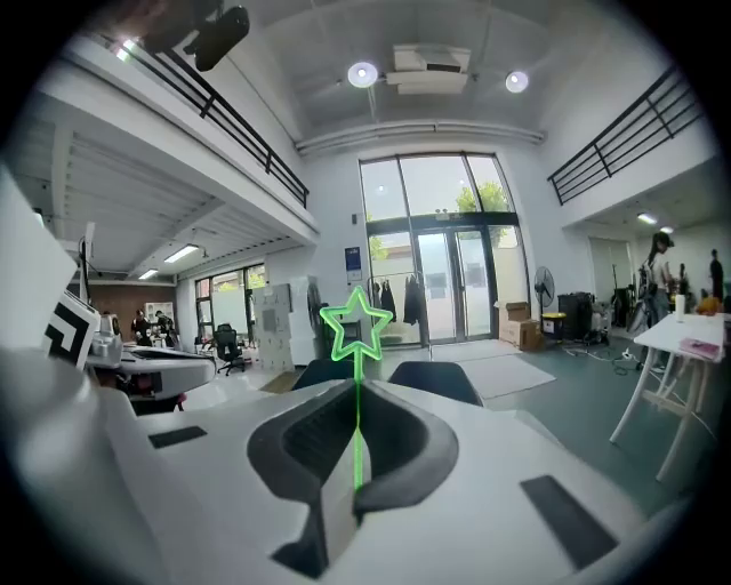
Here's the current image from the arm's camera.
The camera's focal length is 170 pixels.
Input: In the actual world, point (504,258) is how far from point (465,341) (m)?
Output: 1.97 meters
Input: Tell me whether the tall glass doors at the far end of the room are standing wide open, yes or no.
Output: No, the tall glass doors appear to be closed.
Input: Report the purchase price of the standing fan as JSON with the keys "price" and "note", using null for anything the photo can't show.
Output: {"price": null, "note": "The photo doesn't show what the fan cost."}
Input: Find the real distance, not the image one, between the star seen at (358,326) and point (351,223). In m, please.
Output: 2.01 meters
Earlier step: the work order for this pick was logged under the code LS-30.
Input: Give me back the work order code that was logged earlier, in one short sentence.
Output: The work order code logged earlier was LS-30.
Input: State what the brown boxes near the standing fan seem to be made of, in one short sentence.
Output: They seem to be made of cardboard.
